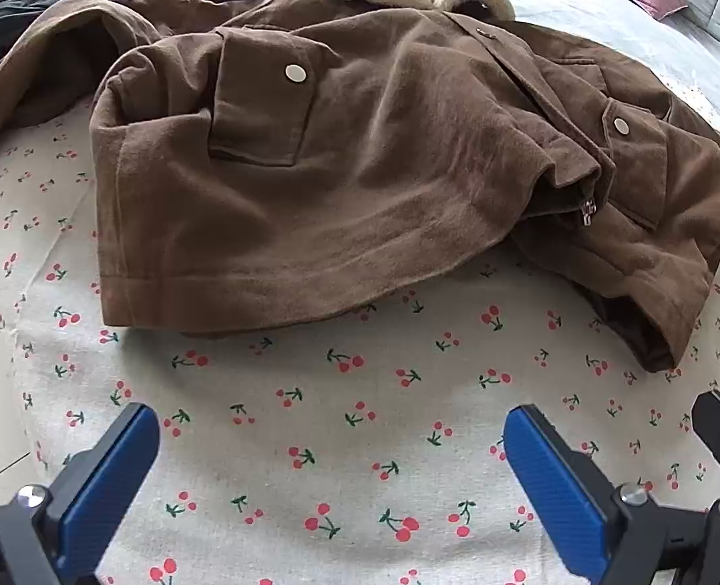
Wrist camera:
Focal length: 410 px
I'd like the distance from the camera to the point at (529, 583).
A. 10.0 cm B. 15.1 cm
B
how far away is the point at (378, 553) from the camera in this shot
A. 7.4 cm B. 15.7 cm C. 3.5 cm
B
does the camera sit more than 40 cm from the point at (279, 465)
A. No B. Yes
A
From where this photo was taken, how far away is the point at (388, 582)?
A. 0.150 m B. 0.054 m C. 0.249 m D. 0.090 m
A
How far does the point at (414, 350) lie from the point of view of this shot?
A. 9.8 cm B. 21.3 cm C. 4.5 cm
B
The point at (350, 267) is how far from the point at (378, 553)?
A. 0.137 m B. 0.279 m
A
